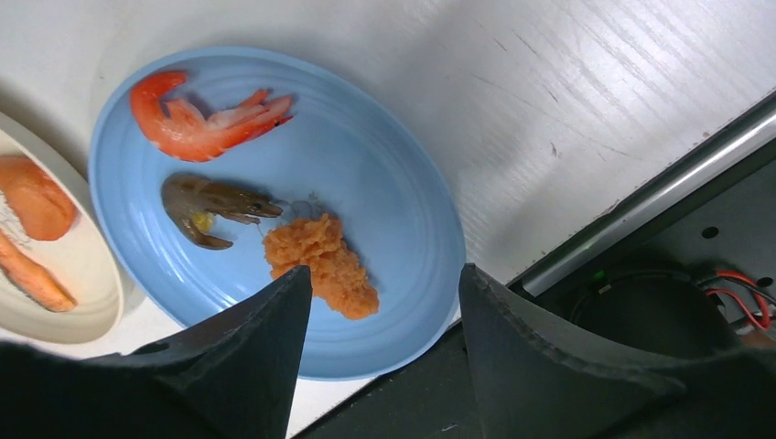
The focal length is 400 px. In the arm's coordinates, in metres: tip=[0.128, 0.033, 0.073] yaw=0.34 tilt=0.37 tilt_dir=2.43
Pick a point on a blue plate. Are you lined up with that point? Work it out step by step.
Blue plate: at (365, 155)
Where the gripper would land: (409, 194)
Offset right in the image ≈ -0.022 m
Offset up in the image ≈ 0.019 m
Image right, in the arm's axes = (cos(yaw), sin(yaw)) = (cos(0.34), sin(0.34)) = (0.943, 0.333)
Image up, in the arm's axes = (-sin(yaw), cos(yaw)) = (-0.333, 0.943)
Move = offset right × image right + offset up × image up = -0.022 × (0.943, 0.333) + 0.019 × (-0.333, 0.943) = (-0.027, 0.011) m
New position = tip + move = (0.128, 0.033) + (-0.027, 0.011) = (0.101, 0.044) m
Length of the move = √((-0.027)² + 0.011²) = 0.029 m
Lined up (within 0.02 m)? 0.029 ≥ 0.02, so no
